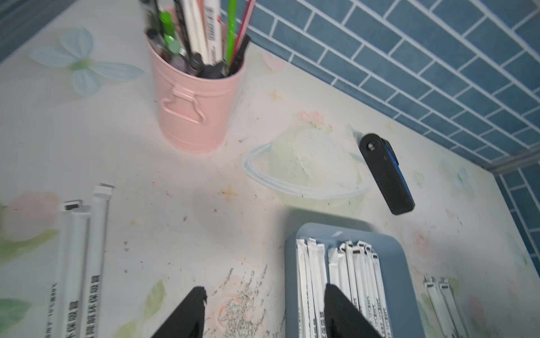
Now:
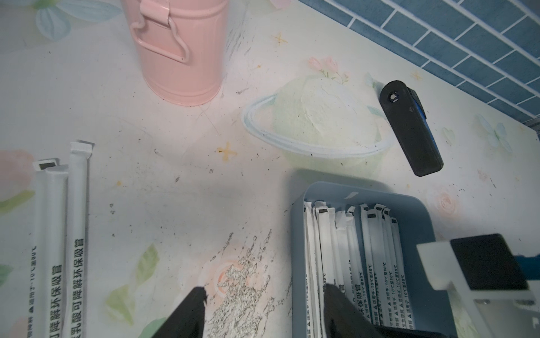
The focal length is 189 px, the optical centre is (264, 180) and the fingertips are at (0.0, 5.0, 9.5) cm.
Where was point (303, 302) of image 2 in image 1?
[296, 334]
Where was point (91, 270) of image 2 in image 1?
[104, 305]
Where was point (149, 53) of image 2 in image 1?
[172, 116]
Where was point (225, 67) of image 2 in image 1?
[229, 120]
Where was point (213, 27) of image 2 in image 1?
[225, 101]
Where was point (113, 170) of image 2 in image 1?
[129, 211]
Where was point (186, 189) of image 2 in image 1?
[192, 228]
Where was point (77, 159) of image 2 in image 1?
[98, 201]
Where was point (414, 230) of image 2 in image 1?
[392, 265]
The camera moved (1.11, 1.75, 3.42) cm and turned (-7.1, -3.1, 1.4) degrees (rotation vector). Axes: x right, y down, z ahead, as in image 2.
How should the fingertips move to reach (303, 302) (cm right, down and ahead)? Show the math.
Match in image 1: (296, 334)
Lens distortion: small
Corrected for the turn = (296, 334) rotated by (7.1, 3.1, -1.4) degrees = (307, 299)
Shift in x = 307 - 303 = 4 px, too small to triangulate
Depth ≈ 18.7 cm
Right of the camera ≈ 3.9 cm
Down from the camera ≈ 11.2 cm
Offset = (right, down, depth) - fingertips = (3.9, 11.2, 18.7) - (0.0, 5.0, 9.5) = (3.9, 6.2, 9.2) cm
Between the fingers? no
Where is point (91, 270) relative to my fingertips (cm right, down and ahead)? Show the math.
Match in image 1: (104, 305)
Lens distortion: small
Corrected for the turn = (104, 305) rotated by (7.1, 3.1, -1.4) degrees = (133, 273)
Shift in x = 133 - 91 = 42 px
Pixels from centre = 133 - 264 = -131 px
Depth = (focal length * move right - pixels from centre * move ahead) / shift = (189 * 1.11 - (-131) * 3.42) / 42 = (209.79 - (-448.02)) / 42 = 657.81 / 42 = 15.7 cm
Right of the camera ≈ -14.3 cm
Down from the camera ≈ 6.9 cm
Offset = (right, down, depth) - fingertips = (-14.3, 6.9, 15.7) - (0.0, 5.0, 9.5) = (-14.3, 1.9, 6.2) cm
Between the fingers? no
